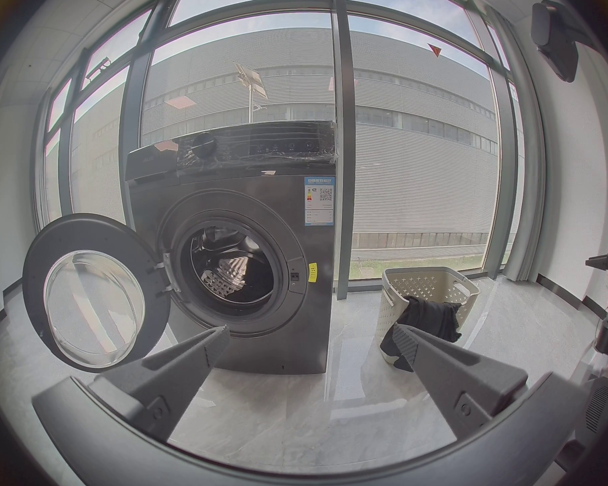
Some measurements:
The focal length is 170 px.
Input: Pick the farther one: the cream laundry basket located at (454, 286) or the grey washing machine located at (255, 177).
Output: cream laundry basket
Input: Estimate how far the grey washing machine located at (255, 177) lies from the cream laundry basket located at (454, 286) in the physical scene. (Unit: mm)
Output: 918
Input: How much depth separates the dark garment located at (424, 314) from the point at (285, 99)? (Unit: mm)
Output: 367
